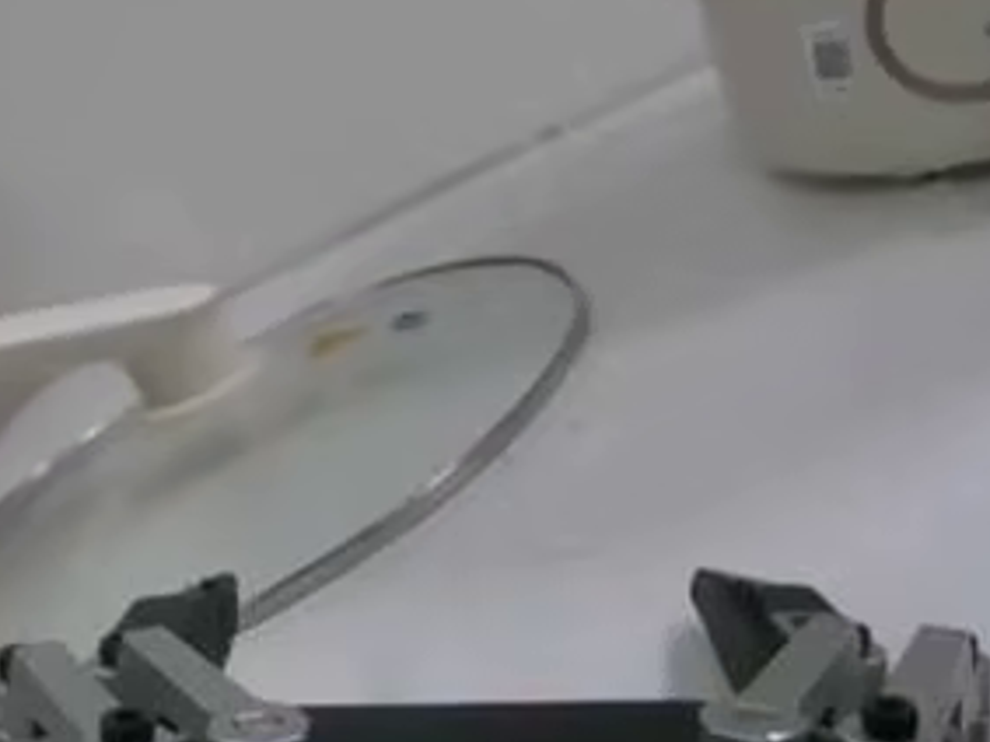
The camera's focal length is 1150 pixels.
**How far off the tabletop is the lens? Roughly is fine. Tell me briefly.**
The camera is at 140 mm.

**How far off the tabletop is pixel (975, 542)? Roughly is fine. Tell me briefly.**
Its height is 0 mm.

